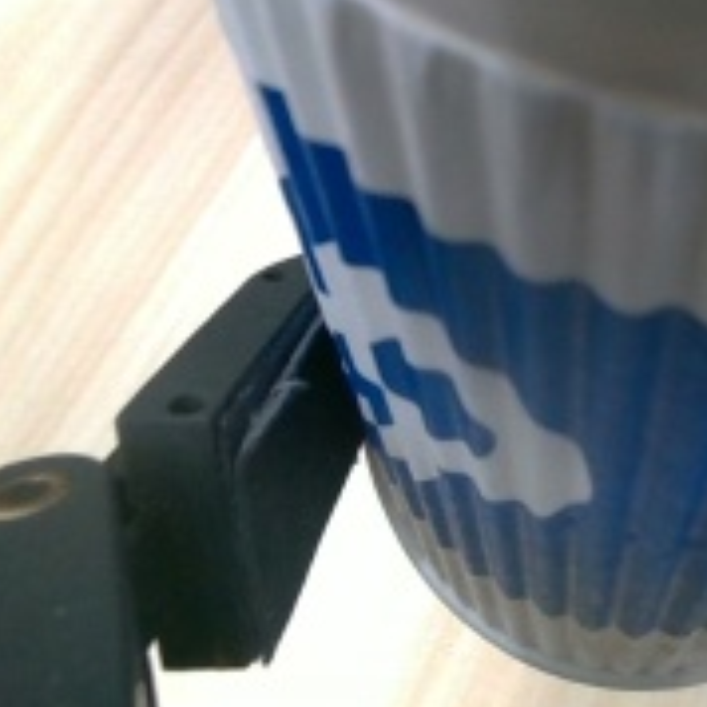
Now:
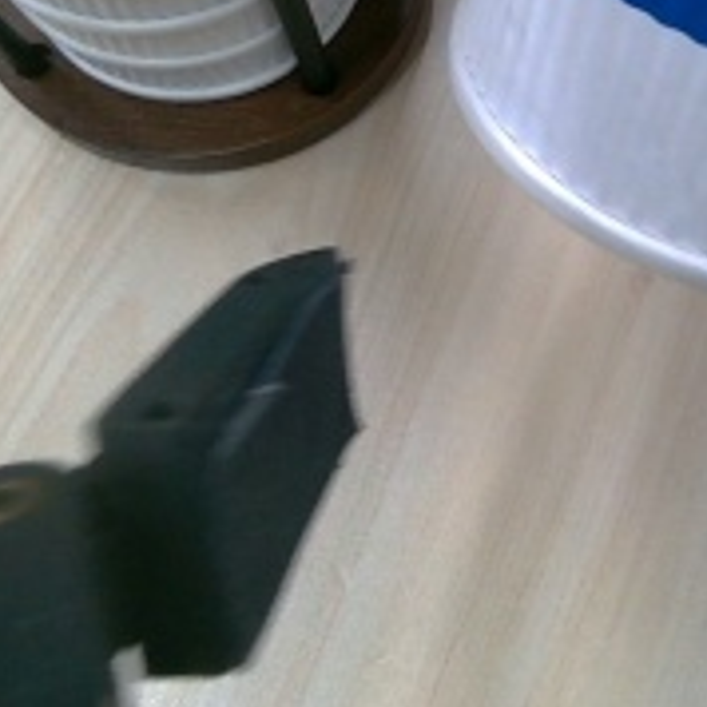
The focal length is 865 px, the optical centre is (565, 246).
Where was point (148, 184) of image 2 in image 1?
hidden
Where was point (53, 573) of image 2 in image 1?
on the gripper
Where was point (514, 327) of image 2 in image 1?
hidden
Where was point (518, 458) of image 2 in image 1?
hidden
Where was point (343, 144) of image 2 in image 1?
hidden
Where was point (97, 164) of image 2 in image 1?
hidden
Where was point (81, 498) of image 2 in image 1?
on the gripper
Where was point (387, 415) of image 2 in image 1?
hidden
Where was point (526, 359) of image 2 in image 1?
hidden
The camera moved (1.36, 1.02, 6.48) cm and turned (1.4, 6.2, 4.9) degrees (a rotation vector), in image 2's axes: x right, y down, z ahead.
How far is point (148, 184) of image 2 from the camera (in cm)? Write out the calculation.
Same point in image 1: hidden, so can't triangulate
Estimated depth ≈ 19.9 cm
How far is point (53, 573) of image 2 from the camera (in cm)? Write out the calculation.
Same point in image 1: it moves with the camera, so can't triangulate
Estimated depth ≈ 5.5 cm
